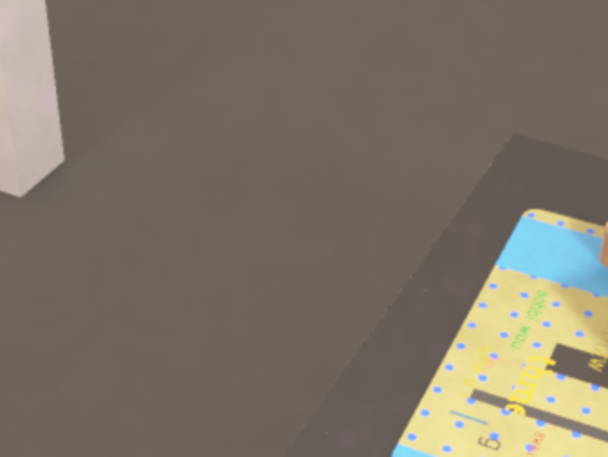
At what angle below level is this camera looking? approximately 38°
